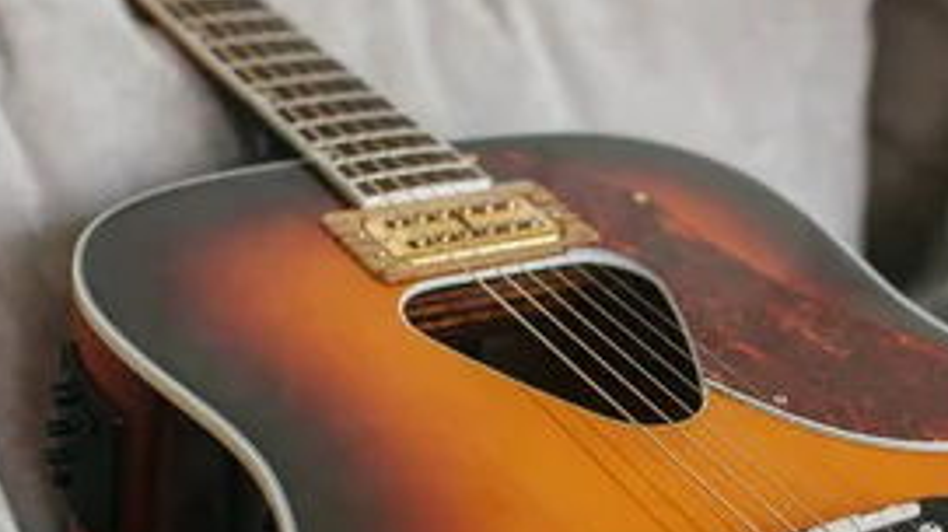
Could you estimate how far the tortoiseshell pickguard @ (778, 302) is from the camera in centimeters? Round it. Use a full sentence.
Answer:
In camera coordinates, the tortoiseshell pickguard @ (778, 302) has a depth of 76 cm.
